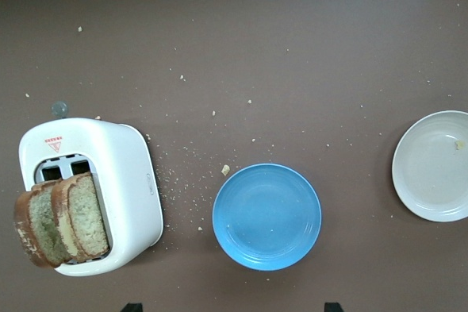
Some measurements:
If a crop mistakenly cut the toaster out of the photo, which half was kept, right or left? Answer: right
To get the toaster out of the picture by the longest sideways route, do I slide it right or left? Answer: right
